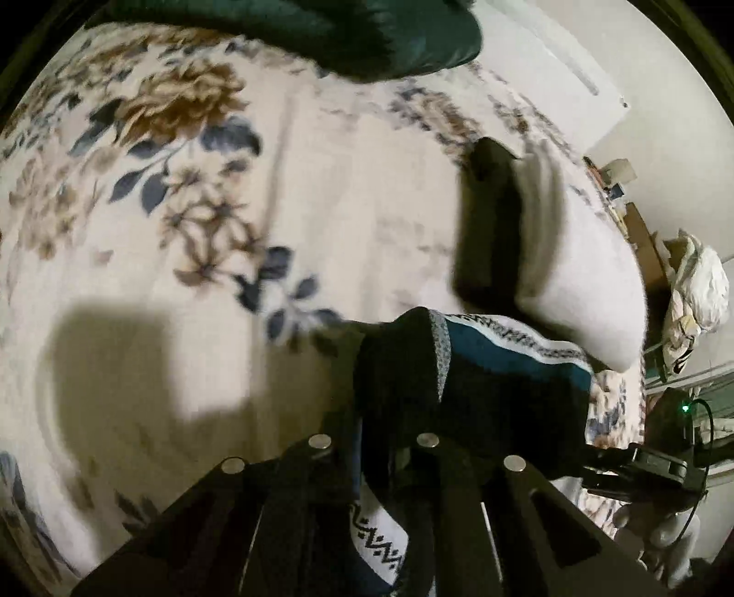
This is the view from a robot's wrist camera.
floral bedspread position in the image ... column 183, row 229
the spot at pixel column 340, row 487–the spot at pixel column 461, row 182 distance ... 32 cm
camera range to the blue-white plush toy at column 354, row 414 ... no blue-white plush toy in this image
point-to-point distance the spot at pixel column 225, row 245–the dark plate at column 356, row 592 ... not in the image
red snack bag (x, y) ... not in view
